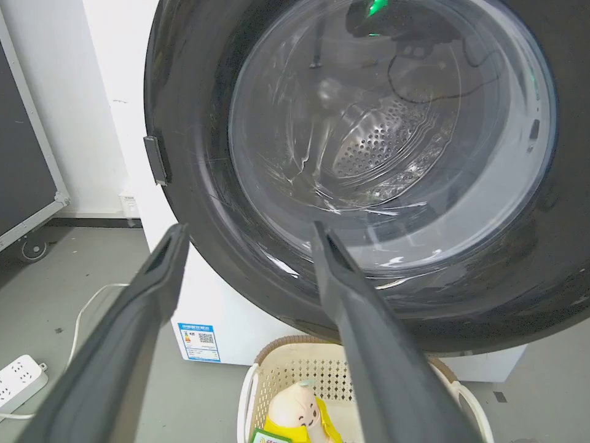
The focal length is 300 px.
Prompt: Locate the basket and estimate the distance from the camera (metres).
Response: (297, 370), 0.524 m

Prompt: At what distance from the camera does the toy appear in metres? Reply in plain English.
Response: The toy lies at roughly 0.406 m from the camera.

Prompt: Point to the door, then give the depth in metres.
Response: (186, 184), 0.357 m

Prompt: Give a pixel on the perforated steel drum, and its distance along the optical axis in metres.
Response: (377, 142), 0.391 m

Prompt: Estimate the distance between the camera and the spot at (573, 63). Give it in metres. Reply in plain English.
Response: The z-distance from the camera to the spot at (573, 63) is 0.282 m.

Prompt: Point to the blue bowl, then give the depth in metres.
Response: I don't see any blue bowl in this image.

